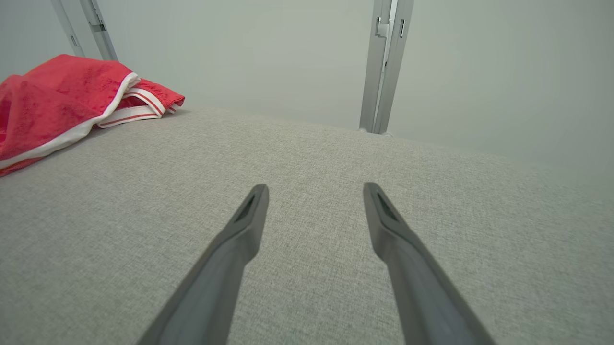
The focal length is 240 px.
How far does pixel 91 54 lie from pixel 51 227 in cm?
101.7

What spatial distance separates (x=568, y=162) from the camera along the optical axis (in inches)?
19.71

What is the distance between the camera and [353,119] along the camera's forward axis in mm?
655

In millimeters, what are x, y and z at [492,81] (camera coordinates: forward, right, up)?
(486, 390, 191)

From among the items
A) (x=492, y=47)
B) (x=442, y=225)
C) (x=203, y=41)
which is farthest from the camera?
(x=203, y=41)

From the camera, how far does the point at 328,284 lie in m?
0.149

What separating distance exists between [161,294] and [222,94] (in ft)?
2.457

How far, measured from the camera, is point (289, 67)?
25.48 inches

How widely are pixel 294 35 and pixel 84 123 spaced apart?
0.484 metres

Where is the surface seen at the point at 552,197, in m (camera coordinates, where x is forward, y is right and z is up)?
(0.223, 0.241, -0.025)

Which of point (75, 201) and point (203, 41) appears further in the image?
point (203, 41)

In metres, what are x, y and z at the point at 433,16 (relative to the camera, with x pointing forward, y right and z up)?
(0.470, 0.258, 0.317)

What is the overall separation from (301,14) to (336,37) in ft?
0.338

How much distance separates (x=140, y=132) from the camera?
0.333 m

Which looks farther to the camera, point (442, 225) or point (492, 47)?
point (492, 47)

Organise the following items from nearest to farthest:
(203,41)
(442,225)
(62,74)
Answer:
1. (442,225)
2. (62,74)
3. (203,41)

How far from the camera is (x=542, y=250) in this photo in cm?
16.9

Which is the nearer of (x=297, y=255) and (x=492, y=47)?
(x=297, y=255)

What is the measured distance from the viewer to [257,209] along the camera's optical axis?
0.093 meters

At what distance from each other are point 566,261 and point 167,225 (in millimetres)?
300

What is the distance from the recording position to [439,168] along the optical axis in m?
0.261

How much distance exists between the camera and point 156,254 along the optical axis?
16.7cm
